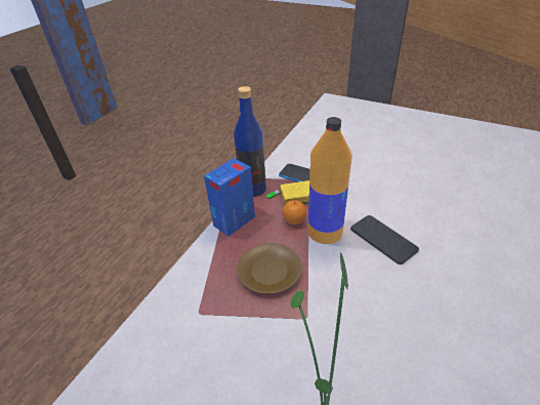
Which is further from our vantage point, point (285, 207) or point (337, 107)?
point (337, 107)

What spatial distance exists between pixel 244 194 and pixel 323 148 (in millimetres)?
249

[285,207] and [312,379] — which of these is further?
[285,207]

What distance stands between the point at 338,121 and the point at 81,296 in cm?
137.8

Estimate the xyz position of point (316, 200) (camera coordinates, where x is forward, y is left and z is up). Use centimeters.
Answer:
(85.4, -10.4, 0.5)

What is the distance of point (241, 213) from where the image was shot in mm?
958

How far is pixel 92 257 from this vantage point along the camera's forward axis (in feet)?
5.835

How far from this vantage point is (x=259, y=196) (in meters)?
1.076

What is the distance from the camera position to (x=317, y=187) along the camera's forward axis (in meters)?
0.828

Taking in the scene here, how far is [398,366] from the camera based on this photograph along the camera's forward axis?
692 millimetres

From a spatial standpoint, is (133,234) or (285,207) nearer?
(285,207)

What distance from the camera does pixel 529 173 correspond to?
110.7cm

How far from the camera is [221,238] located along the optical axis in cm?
95.7

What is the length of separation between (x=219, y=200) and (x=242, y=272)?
0.174 metres

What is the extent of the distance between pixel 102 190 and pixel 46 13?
3.627 feet

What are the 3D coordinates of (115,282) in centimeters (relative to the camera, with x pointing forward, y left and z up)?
(166.4, 66.7, -34.4)

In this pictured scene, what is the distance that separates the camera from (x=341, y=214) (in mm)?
880
